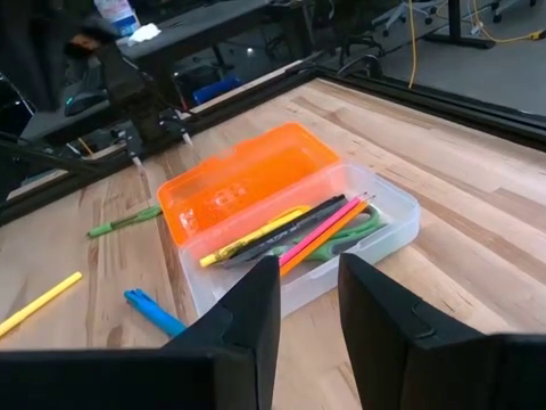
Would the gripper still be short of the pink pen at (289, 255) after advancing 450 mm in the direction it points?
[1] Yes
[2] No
[2]
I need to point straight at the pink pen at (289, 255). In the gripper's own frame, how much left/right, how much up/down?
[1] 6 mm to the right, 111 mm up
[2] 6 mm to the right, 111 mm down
[2]
